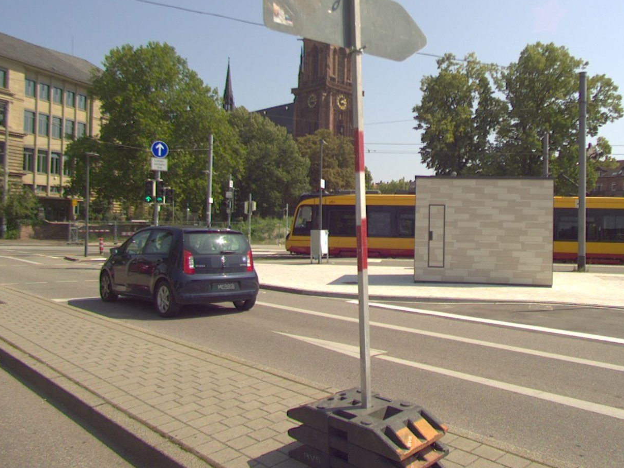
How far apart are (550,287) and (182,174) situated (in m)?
48.2

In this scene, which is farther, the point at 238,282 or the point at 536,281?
the point at 536,281

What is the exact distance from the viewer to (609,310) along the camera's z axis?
9.48 m

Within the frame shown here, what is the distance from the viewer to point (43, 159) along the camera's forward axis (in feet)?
221

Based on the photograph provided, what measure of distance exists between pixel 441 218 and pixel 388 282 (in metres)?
2.61

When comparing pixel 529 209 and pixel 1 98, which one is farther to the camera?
pixel 1 98

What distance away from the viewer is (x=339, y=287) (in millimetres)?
13983

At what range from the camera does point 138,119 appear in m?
53.5

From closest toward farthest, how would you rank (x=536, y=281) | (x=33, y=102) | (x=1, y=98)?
(x=536, y=281) → (x=1, y=98) → (x=33, y=102)

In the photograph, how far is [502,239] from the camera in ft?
43.6

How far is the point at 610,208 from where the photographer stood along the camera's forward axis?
22.9 metres

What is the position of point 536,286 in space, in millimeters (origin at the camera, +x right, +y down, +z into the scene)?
(5914, 1359, 13031)

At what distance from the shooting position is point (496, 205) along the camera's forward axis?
43.7ft

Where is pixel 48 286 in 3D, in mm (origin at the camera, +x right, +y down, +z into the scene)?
(-6824, 1311, 14541)

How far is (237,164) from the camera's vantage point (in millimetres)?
58914

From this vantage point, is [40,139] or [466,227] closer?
[466,227]

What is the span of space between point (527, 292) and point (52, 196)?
68002 millimetres

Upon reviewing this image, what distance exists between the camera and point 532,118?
47880mm

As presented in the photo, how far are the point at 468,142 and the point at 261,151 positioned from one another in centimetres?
2504

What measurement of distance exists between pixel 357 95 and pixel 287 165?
63.6 metres

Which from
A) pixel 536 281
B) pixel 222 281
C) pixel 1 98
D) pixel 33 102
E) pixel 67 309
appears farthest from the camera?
pixel 33 102

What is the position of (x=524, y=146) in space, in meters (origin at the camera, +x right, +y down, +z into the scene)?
(20.15, -8.00, 46.51)

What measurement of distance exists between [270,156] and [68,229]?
22.7 meters
